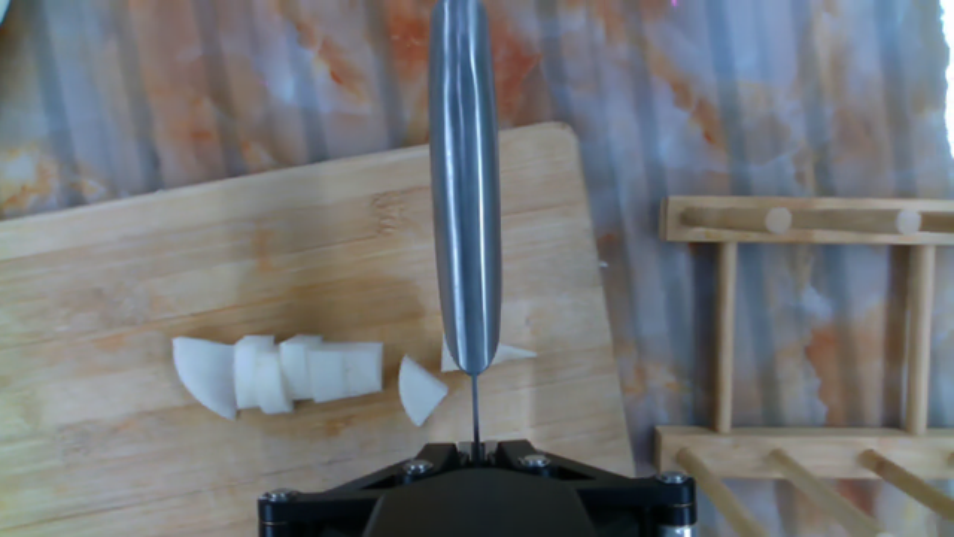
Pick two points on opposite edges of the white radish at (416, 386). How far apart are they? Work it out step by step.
Actual size ≈ 1.8 cm
Edges: (402, 405), (427, 373)
Size in the image = √((427 − 402)² + (405 − 373)²) = 41 px
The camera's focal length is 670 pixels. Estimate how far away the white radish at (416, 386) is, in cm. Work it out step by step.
Depth = focal length × actual size ÷ size in the image = 670 × 1.8 ÷ 41 = 29.4 cm
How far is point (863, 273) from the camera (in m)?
0.334
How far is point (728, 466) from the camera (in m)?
0.328
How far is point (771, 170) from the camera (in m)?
0.331
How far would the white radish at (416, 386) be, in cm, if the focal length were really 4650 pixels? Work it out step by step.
Depth = focal length × actual size ÷ size in the image = 4650 × 1.8 ÷ 41 = 204.1 cm
